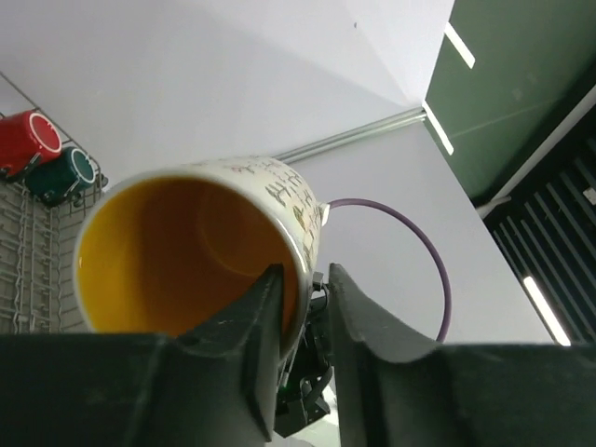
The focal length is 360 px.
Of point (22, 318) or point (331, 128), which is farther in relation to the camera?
point (331, 128)

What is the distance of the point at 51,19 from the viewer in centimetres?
56.9

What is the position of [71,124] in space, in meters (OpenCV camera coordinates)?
(-0.486, -0.209, 0.755)

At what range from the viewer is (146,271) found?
0.177 meters

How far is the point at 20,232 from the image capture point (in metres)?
0.605

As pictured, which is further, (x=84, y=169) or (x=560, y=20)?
(x=560, y=20)

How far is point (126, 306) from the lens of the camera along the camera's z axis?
0.160 m

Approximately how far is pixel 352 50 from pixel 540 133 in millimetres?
1774

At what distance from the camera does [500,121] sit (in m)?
1.821

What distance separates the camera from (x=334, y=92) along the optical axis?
0.934 metres

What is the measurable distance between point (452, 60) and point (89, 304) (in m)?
1.496

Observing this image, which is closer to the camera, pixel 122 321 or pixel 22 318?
pixel 122 321

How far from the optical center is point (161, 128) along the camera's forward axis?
2.804ft

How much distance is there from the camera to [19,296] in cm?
55.5

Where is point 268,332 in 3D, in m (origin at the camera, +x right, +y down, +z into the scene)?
(-0.009, 0.030, 0.101)

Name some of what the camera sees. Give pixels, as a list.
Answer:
- grey wire rack [28, 252]

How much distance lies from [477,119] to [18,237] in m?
1.821

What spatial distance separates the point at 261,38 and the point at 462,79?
1.045m
